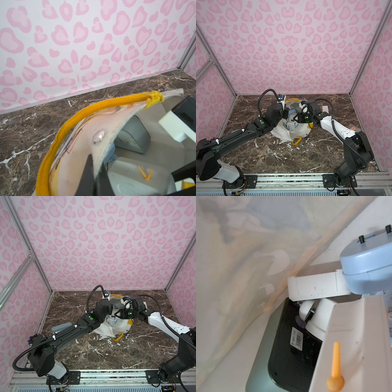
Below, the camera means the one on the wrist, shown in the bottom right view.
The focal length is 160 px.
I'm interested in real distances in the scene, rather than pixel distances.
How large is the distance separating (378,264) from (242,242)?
0.12 metres

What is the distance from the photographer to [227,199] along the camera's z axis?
0.415ft

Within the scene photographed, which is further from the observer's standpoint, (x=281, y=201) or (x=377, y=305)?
(x=281, y=201)

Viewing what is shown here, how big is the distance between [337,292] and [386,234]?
0.08m

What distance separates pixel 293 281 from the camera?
0.23m

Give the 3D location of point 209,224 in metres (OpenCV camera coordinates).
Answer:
(-0.051, -0.041, 0.133)

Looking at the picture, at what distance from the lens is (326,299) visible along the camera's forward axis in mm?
214

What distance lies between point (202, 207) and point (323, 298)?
0.14 m

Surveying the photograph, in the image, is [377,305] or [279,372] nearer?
[377,305]

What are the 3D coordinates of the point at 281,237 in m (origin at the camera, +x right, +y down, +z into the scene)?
(-0.010, -0.052, 0.185)

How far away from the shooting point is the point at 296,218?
173 millimetres

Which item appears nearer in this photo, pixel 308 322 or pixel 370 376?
pixel 370 376

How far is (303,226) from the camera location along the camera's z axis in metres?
0.18

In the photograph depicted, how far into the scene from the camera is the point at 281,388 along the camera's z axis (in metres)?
0.17

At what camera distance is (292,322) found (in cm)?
22.7

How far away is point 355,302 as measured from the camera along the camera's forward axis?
109mm

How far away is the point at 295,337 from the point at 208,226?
0.14 metres

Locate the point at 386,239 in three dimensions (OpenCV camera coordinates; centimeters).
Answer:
(8.2, -4.6, 13.5)

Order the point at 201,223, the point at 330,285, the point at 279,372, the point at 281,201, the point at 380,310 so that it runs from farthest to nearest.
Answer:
the point at 330,285 → the point at 279,372 → the point at 281,201 → the point at 201,223 → the point at 380,310

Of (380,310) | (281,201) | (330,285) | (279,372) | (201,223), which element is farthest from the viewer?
(330,285)

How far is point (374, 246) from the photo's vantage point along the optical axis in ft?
0.44

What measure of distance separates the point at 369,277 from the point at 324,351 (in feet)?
0.28

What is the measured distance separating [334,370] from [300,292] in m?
0.16
